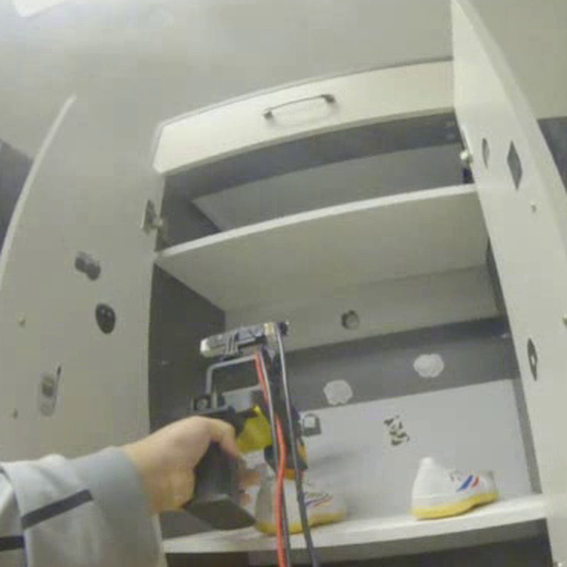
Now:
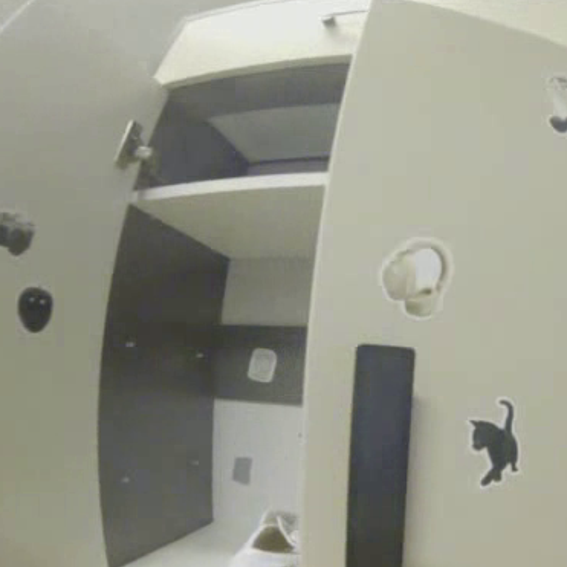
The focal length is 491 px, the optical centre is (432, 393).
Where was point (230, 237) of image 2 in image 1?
[223, 291]
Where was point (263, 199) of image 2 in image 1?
[246, 244]
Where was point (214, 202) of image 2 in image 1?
[214, 252]
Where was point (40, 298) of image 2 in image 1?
[107, 311]
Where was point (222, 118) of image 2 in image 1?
[202, 198]
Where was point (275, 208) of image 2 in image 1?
[255, 251]
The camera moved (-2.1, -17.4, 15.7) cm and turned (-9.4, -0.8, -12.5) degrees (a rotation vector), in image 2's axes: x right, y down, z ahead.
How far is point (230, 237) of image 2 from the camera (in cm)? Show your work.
Same point in image 1: (223, 291)
Lens distortion: too large to triangulate
Depth: about 54.5 cm
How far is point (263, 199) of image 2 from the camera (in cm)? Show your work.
Same point in image 1: (246, 244)
Lens distortion: too large to triangulate
Depth: about 42.6 cm
